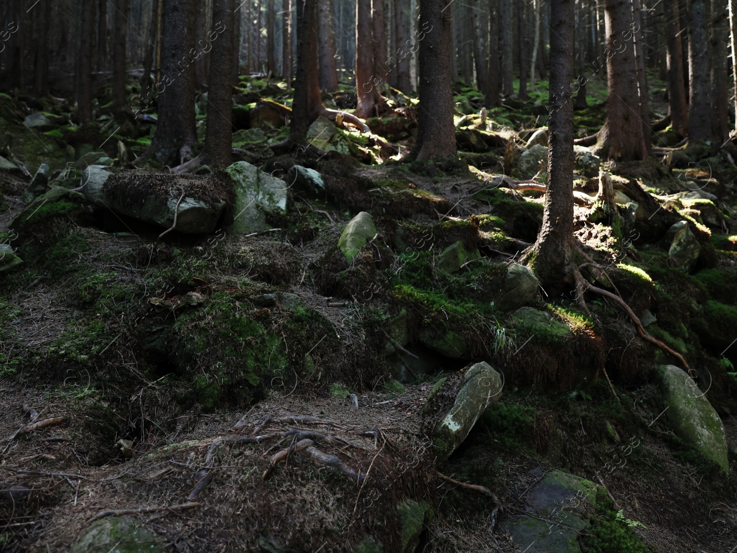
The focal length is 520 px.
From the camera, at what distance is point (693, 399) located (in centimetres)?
566

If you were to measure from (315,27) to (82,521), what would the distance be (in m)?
9.33

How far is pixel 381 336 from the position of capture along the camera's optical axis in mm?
5045

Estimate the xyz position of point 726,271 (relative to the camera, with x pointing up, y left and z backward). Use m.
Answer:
(0.08, -5.60, -7.97)

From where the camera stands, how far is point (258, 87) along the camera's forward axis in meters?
20.2

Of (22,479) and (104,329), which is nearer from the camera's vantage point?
(22,479)

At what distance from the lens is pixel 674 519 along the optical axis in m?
4.60

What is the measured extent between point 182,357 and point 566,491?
10.8 ft

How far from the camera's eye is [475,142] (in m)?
11.3

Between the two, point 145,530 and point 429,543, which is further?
point 429,543

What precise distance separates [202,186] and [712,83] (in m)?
15.4

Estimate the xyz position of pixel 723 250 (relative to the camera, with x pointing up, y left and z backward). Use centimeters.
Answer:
(46, -612, -879)

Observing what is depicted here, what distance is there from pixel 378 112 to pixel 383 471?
10.8 metres

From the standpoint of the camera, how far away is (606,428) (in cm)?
510

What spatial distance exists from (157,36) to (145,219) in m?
14.7

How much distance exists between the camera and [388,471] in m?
3.42

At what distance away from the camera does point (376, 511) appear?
319cm

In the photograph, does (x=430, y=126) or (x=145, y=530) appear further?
(x=430, y=126)

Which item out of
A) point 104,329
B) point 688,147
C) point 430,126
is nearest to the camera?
point 104,329

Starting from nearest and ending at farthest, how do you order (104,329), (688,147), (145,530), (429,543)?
(145,530) < (429,543) < (104,329) < (688,147)

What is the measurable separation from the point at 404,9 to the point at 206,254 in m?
31.0

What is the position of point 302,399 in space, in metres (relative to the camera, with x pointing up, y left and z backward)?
(-1.01, 0.54, -4.28)

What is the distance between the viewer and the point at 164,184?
19.3 ft
